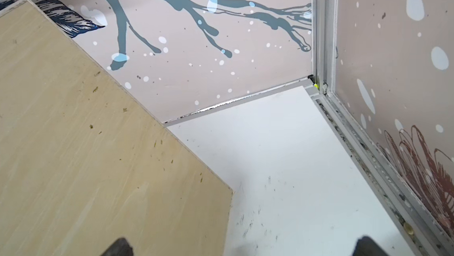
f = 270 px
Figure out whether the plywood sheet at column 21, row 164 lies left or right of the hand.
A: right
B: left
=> B: left
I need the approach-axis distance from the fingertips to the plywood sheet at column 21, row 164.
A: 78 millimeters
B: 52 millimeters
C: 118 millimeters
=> A: 78 millimeters
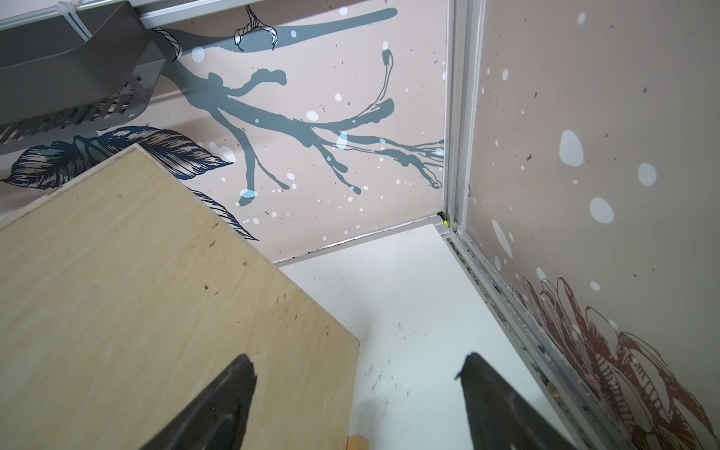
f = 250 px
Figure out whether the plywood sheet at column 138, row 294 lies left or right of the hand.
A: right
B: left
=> B: left
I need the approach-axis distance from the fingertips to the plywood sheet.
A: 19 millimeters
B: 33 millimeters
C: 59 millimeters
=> C: 59 millimeters
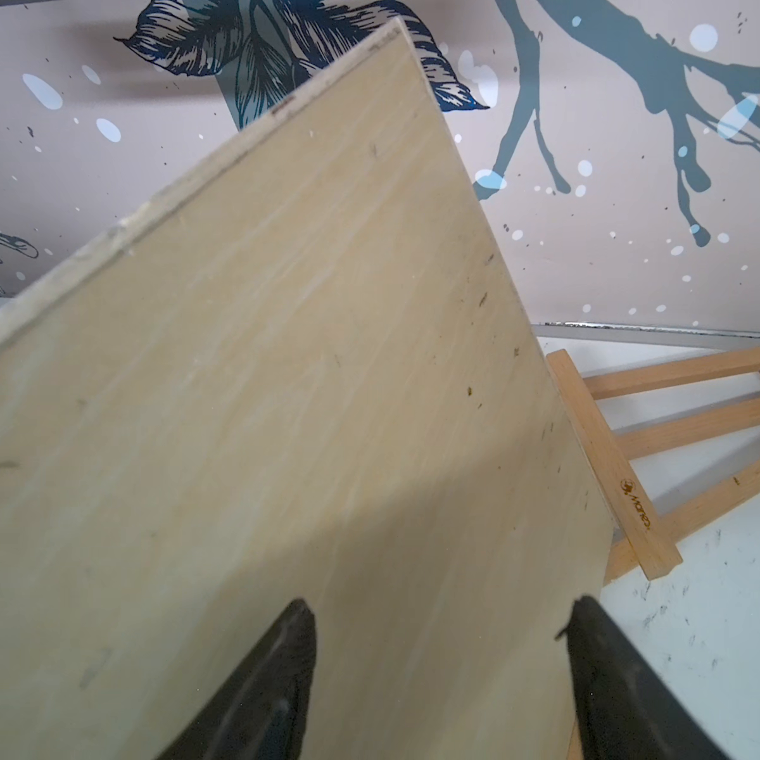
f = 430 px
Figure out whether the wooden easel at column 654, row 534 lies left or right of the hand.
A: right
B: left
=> A: right
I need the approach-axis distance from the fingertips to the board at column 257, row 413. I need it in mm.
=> 19 millimeters
